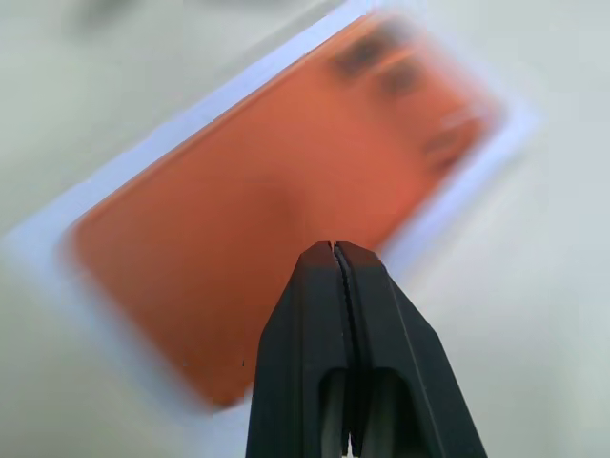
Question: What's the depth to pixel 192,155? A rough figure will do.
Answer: That's 12 centimetres.

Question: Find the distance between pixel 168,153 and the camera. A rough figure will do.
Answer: Approximately 12 centimetres.

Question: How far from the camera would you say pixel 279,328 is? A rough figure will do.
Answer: Around 7 centimetres.

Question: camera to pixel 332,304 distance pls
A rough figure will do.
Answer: Pixel 332,304 sits about 7 centimetres away.

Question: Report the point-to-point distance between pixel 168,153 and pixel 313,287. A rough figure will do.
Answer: Just about 8 centimetres.

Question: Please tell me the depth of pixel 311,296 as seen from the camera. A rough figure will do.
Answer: It's about 7 centimetres away.

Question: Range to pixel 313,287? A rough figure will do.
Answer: Depth: 7 centimetres.

